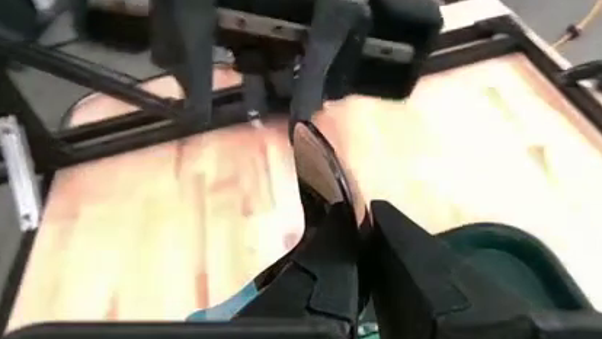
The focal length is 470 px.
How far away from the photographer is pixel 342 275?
0.07 m

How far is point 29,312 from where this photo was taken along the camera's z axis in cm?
55.1

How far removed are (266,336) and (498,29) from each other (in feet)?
2.60

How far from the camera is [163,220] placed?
0.61 metres

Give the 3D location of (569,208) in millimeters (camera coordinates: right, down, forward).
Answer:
(291, 43, 502)

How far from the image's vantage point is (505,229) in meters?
0.48

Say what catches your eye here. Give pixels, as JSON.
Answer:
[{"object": "spoon", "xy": [314, 166]}]

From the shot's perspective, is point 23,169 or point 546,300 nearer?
point 546,300

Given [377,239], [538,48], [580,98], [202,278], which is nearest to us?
[377,239]

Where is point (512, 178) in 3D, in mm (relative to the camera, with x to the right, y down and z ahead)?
(249, 10, 546)

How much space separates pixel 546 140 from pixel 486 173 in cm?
9.5

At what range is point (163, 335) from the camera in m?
0.04

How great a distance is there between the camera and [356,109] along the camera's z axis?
2.251ft

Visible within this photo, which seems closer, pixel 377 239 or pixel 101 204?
pixel 377 239

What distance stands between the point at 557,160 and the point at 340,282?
22.37 inches

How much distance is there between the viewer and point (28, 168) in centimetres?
66.0

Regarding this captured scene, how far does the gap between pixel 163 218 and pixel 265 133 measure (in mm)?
186

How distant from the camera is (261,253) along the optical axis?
544 millimetres
